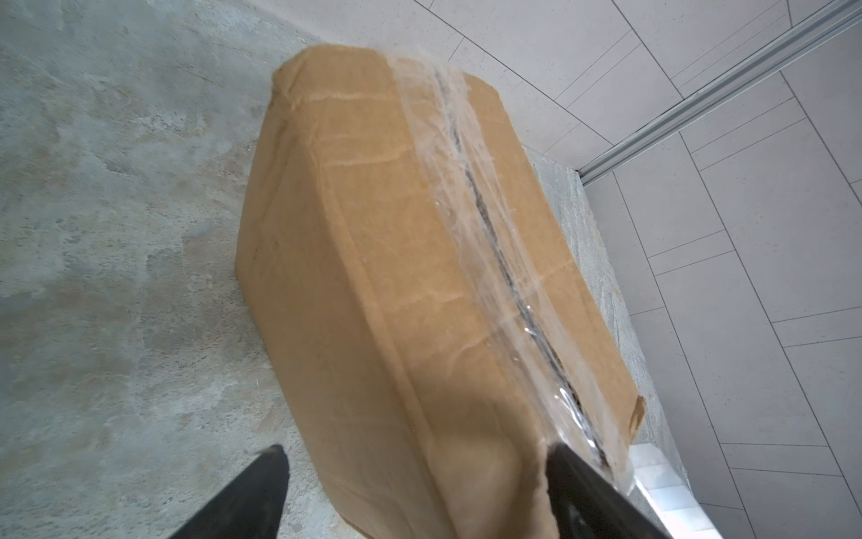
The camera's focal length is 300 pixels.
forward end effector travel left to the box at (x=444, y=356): 0.013 m.
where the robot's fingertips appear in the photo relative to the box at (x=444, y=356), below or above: Below.
